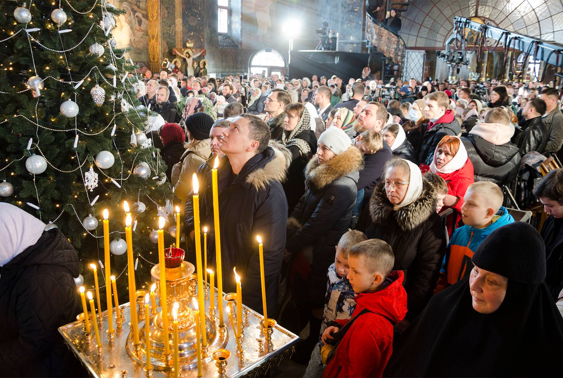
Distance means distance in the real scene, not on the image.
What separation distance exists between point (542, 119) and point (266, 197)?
5061 mm

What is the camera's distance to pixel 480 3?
74.6 ft

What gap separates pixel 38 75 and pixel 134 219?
1.11 meters

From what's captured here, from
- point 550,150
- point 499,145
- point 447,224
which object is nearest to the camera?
point 447,224

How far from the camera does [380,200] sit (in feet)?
8.21

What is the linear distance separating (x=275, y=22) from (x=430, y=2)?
9670mm

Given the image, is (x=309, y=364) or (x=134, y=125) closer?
(x=309, y=364)

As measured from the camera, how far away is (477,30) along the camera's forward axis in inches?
369

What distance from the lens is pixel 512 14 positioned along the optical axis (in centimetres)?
2242

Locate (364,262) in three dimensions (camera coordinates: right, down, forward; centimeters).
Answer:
(41, 36, 193)

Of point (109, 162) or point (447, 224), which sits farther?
point (447, 224)

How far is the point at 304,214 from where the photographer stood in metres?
3.09

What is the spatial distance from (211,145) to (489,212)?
2.02 metres

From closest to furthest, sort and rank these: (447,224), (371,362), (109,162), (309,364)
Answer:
(371,362) → (309,364) → (109,162) → (447,224)

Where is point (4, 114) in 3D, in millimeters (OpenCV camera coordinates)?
(-1648, -440, 2311)

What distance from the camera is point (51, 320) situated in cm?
169

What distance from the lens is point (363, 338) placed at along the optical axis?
1.71 meters

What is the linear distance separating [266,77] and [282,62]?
10639 mm

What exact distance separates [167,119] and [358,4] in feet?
56.7

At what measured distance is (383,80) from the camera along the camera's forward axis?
1792cm

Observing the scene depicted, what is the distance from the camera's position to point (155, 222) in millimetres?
3037

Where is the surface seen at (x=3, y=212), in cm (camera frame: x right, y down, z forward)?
(-121, 10, 168)

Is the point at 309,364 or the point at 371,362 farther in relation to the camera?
the point at 309,364
